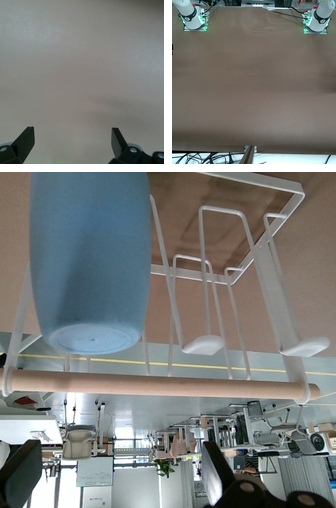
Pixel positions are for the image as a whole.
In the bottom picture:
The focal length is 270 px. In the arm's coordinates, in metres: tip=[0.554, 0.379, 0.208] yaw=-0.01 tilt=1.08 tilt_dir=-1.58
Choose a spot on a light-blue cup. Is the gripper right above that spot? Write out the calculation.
Light-blue cup: at (89, 256)
Spot straight below the gripper: (123, 375)
Error right in the picture ≈ -0.013 m
Error up in the picture ≈ 0.065 m
Picture right, in the arm's axes = (cos(yaw), sin(yaw)) = (cos(-0.01), sin(-0.01)) = (1.000, -0.010)
Picture up, in the arm's axes = (-sin(yaw), cos(yaw)) = (0.010, 1.000)
Move = error right · picture right + error up · picture up = -0.013 · (1.000, -0.010) + 0.065 · (0.010, 1.000) = (-0.012, 0.065) m
Goal = tip + move = (0.554, 0.379) + (-0.012, 0.065) = (0.542, 0.444) m
Distance to move = √((-0.012)² + 0.065²) = 0.066 m
Lined up (within 0.02 m)? 0.066 ≥ 0.02, so no
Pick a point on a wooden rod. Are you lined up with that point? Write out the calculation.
Wooden rod: at (152, 384)
Spot straight below the gripper: (123, 375)
Error right in the picture ≈ 0.020 m
Error up in the picture ≈ -0.018 m
Picture right, in the arm's axes = (cos(yaw), sin(yaw)) = (cos(-0.01), sin(-0.01)) = (1.000, -0.010)
Picture up, in the arm's axes = (-sin(yaw), cos(yaw)) = (0.010, 1.000)
Move = error right · picture right + error up · picture up = 0.020 · (1.000, -0.010) + (-0.018) · (0.010, 1.000) = (0.020, -0.018) m
Goal = tip + move = (0.554, 0.379) + (0.020, -0.018) = (0.574, 0.361) m
Distance to move = √(0.020² + (-0.018)²) = 0.027 m
Lined up (within 0.02 m)? 0.027 ≥ 0.02, so no
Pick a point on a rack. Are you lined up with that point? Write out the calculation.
Rack: at (264, 256)
Spot straight below the gripper: (123, 375)
Error right in the picture ≈ 0.145 m
Error up in the picture ≈ -0.051 m (as if seen from straight overhead; perspective puts the point's pixel above the landing spot)
Picture right, in the arm's axes = (cos(yaw), sin(yaw)) = (cos(-0.01), sin(-0.01)) = (1.000, -0.010)
Picture up, in the arm's axes = (-sin(yaw), cos(yaw)) = (0.010, 1.000)
Move = error right · picture right + error up · picture up = 0.145 · (1.000, -0.010) + (-0.051) · (0.010, 1.000) = (0.144, -0.052) m
Goal = tip + move = (0.554, 0.379) + (0.144, -0.052) = (0.698, 0.327) m
Distance to move = √(0.144² + (-0.052)²) = 0.153 m
Lined up (within 0.02 m)? 0.153 ≥ 0.02, so no
